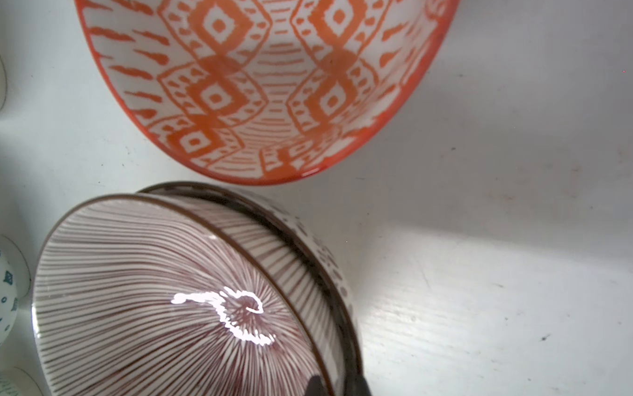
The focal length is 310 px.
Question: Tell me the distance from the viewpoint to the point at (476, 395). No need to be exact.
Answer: 14cm

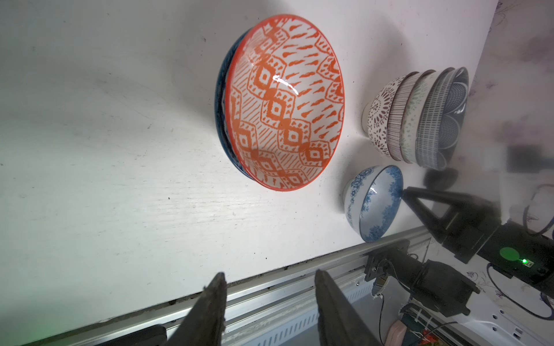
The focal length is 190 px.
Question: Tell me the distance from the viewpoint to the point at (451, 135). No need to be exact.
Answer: 28cm

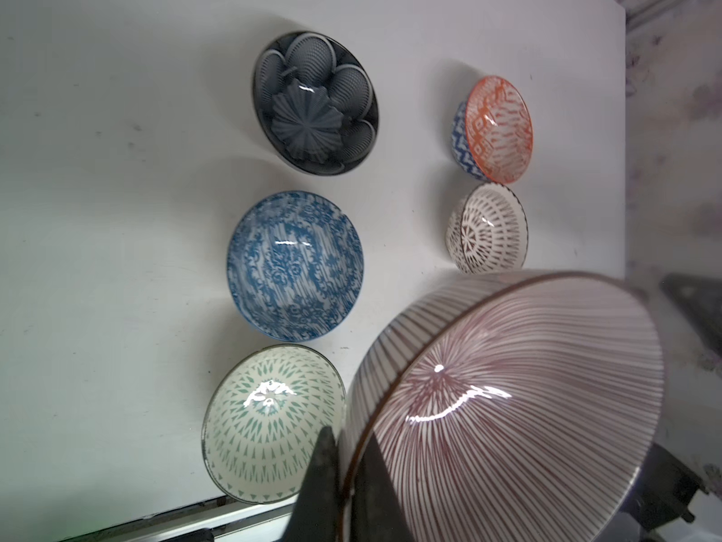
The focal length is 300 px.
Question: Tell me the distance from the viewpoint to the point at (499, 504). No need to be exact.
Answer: 13cm

